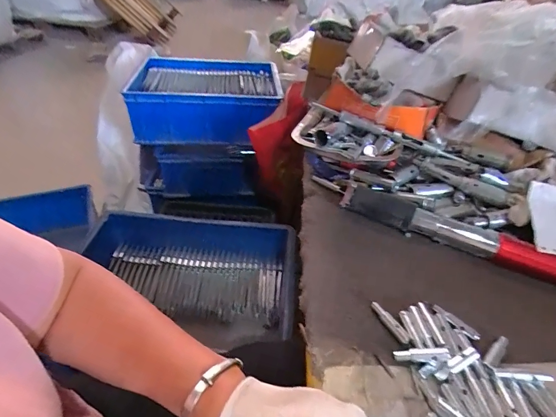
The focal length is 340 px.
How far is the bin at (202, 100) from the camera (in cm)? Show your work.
Endpoints: (121, 93), (283, 93)
True size ≈ 48.3 cm
Size in the image = 283 - 121 = 162 px
Distance = focal length · true size / size in the image = 340 · 48.3 / 162 = 101.4 cm
